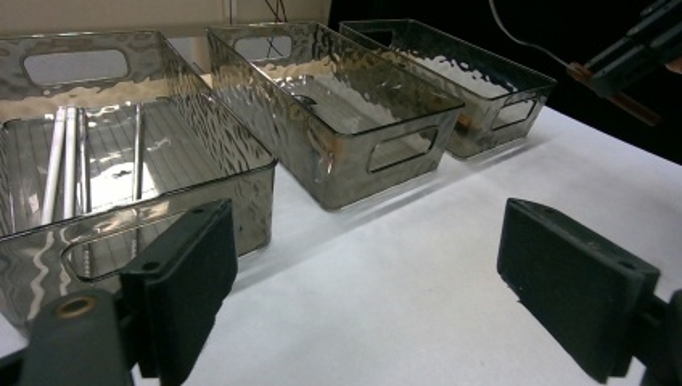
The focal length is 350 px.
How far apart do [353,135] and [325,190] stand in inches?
2.22

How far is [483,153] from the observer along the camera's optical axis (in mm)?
416

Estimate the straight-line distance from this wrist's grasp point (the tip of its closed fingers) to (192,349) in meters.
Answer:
0.06

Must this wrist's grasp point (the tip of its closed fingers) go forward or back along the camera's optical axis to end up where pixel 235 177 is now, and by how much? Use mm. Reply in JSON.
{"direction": "forward", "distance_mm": 87}

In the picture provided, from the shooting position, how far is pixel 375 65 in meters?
0.41

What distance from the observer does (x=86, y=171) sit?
0.949 ft

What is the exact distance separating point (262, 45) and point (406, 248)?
32.7 centimetres

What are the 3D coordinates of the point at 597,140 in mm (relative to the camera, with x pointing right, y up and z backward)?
(367, 74, -490)

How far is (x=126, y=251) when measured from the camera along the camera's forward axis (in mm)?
236

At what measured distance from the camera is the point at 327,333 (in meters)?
0.21

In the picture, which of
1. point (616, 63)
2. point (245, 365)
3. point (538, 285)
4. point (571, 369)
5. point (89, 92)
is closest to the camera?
point (538, 285)

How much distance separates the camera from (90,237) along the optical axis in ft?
0.55

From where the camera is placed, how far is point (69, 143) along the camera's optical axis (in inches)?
12.10

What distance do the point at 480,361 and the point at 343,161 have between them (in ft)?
0.53

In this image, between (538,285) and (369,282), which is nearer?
(538,285)

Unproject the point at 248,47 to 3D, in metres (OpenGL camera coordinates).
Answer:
(-0.114, 0.183, -0.437)

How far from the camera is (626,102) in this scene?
30.2 centimetres

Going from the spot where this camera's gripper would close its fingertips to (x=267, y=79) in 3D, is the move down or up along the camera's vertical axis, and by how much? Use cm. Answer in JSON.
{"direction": "up", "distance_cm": 10.7}

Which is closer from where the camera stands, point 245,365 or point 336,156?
point 245,365

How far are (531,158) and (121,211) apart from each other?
1.408 ft

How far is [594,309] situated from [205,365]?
0.612 feet

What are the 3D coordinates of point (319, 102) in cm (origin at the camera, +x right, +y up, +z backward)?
(-2.6, 11.8, -45.6)

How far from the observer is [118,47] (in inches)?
13.66

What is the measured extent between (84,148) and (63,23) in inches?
29.36

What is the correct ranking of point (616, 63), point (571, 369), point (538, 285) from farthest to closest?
1. point (616, 63)
2. point (571, 369)
3. point (538, 285)

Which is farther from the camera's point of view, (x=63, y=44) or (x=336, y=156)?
(x=63, y=44)

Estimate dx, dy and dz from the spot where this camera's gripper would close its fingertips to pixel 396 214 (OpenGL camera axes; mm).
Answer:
(40, -13, -196)
